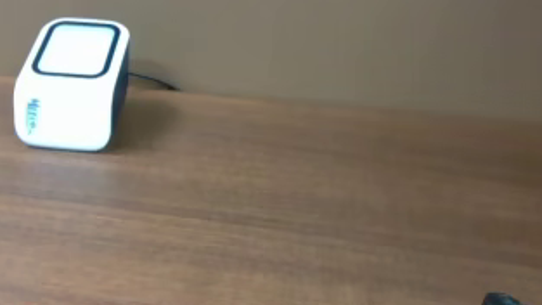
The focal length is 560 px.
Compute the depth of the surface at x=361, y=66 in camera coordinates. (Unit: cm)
62.1 cm
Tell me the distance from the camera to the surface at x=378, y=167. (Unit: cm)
52.8 cm
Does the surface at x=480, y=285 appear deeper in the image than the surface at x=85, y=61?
No
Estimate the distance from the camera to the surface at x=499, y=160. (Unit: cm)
56.6 cm
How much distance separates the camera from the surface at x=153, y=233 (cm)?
40.9 cm
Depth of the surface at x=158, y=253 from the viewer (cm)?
38.9 cm
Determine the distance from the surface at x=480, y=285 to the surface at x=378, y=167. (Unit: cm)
15.2 cm
